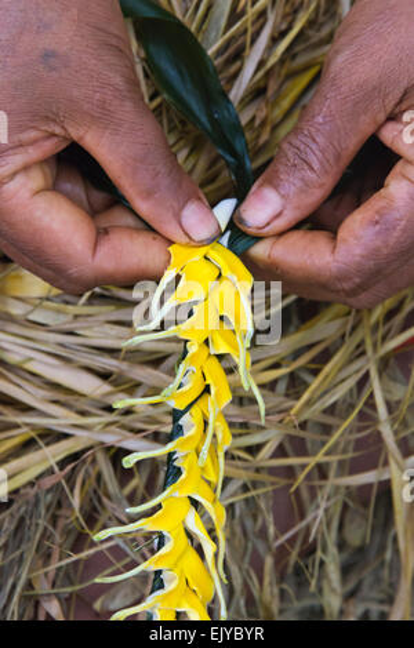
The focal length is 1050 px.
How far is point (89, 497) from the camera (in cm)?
51.4
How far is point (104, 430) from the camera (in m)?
0.49
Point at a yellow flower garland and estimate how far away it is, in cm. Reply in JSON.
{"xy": [195, 430], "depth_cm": 36.8}
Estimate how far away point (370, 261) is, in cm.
42.5
